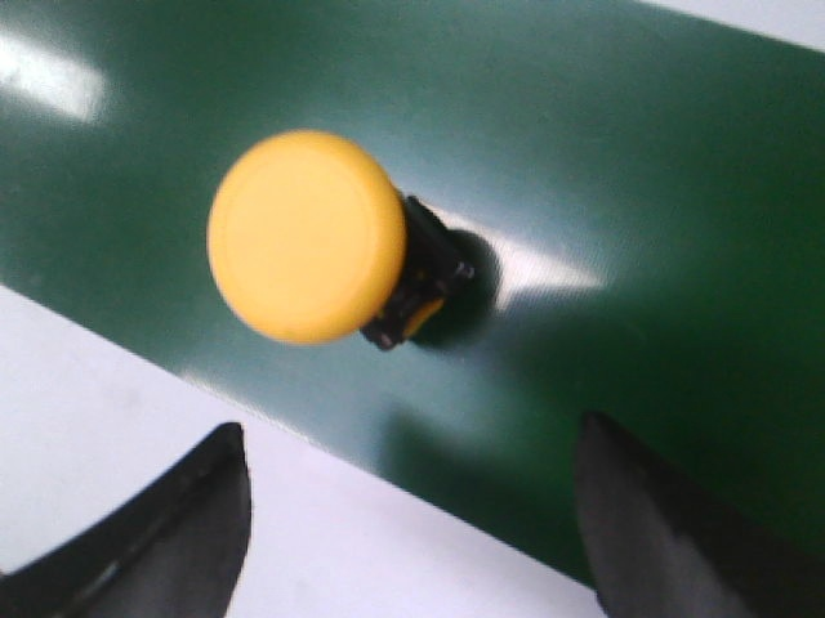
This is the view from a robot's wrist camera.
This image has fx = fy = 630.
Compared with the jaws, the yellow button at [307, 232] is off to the left.
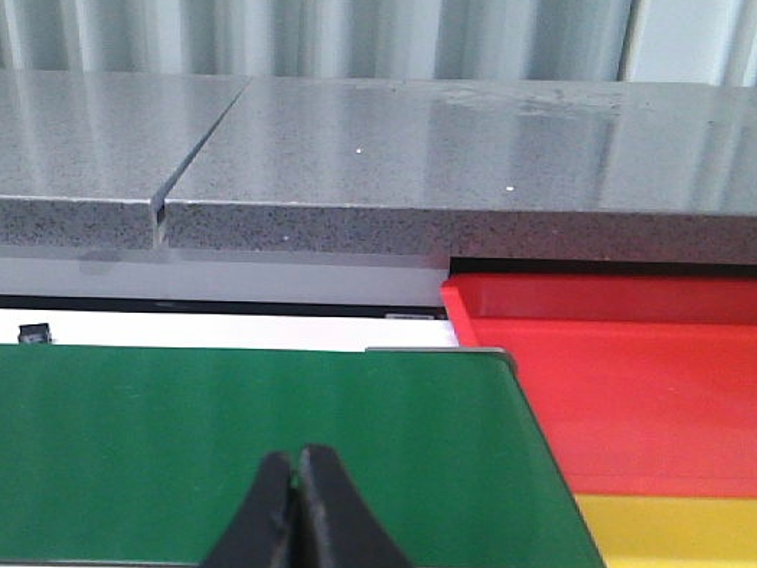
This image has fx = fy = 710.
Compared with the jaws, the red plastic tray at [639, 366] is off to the right.
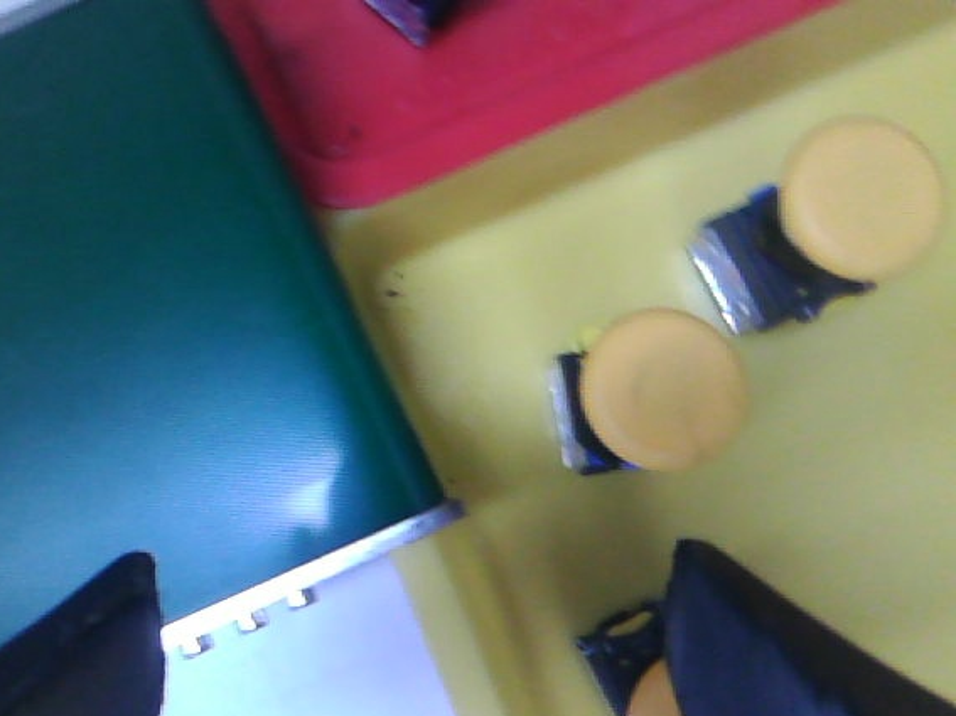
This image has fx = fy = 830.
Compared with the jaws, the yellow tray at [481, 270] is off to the right.
